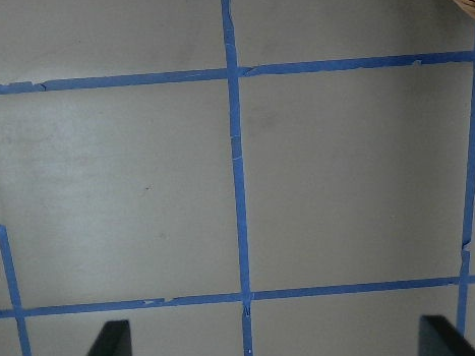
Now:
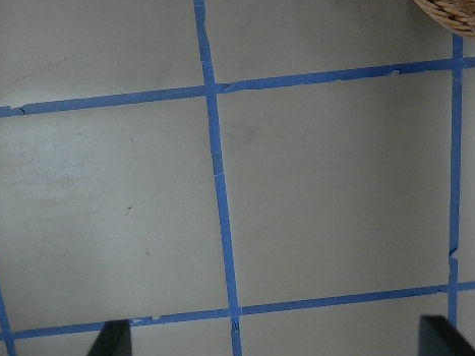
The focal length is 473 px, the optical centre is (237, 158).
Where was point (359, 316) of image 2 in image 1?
[370, 305]
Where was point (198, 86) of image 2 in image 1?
[221, 69]
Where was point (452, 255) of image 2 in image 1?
[464, 248]
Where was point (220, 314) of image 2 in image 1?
[232, 298]
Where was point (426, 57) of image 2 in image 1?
[449, 48]
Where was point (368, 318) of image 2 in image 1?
[379, 308]
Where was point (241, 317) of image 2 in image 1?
[253, 302]
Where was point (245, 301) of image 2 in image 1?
[257, 286]
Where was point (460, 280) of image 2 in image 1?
[471, 272]
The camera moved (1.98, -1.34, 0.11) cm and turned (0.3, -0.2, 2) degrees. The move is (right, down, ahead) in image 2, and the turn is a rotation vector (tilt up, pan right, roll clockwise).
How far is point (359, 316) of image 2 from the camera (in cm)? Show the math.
In image 1: (370, 305)
Lens distortion: small
Without the rotation = (370, 305) rotated by (-0.3, 0.2, -2) degrees = (377, 303)
Parallax in x = 377 - 359 = 18 px
Pixels from centre = 377 - 237 = 140 px
Depth = (focal length * move right - pixels from centre * move ahead) / parallax = (473 * 1.98 - 140 * 0.11) / 18 = (936.54 - 15.4) / 18 = 921.14 / 18 = 51.2 cm
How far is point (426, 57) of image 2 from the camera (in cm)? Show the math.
In image 1: (449, 48)
Lens distortion: small
Without the rotation = (449, 48) rotated by (-0.3, 0.2, -2) degrees = (447, 43)
Parallax in x = 447 - 426 = 21 px
Pixels from centre = 447 - 237 = 210 px
Depth = (focal length * move right - pixels from centre * move ahead) / parallax = (473 * 1.98 - 210 * 0.11) / 21 = (936.54 - 23.1) / 21 = 913.44 / 21 = 43.5 cm
